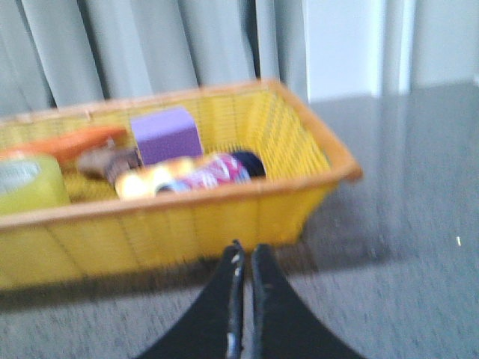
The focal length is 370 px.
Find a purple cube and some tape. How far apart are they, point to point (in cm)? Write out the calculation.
Purple cube: at (167, 134), depth ≈ 35.0 cm
Tape: at (28, 185), depth ≈ 29.4 cm
Gap across the image ≈ 10.9 cm
Depth gap = 35.0 - 29.4 = 5.6 cm
Total distance = sqrt(gap across the image^2 + depth gap^2) = sqrt(10.9^2 + 5.6^2) = 12.3 cm
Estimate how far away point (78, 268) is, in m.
0.247
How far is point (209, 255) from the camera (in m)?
0.258
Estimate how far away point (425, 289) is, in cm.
22.3
